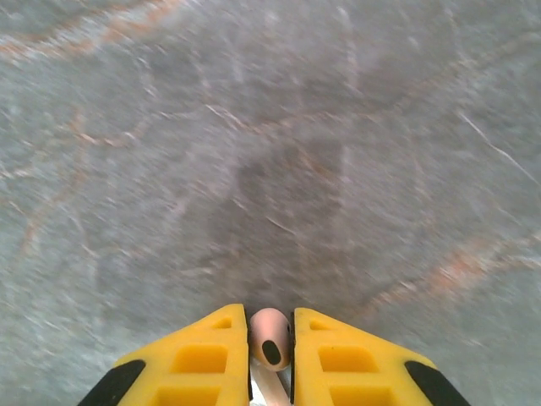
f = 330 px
Q1. How far off is the surface at x=338, y=13 from whoever took this picture?
A1. Depth: 9.0 cm.

Q2. how far apart the surface at x=281, y=323 and the surface at x=269, y=233
A2. About 2.5 cm.

Q3. Estimate how far from the lens the surface at x=269, y=233 is.
A3. Somewhere near 9.4 cm.

Q4. depth of the surface at x=137, y=34
A4. 9.2 cm from the camera.

Q5. What depth would a depth sensor at the camera report for the surface at x=342, y=348?
A5. Approximately 7.0 cm.

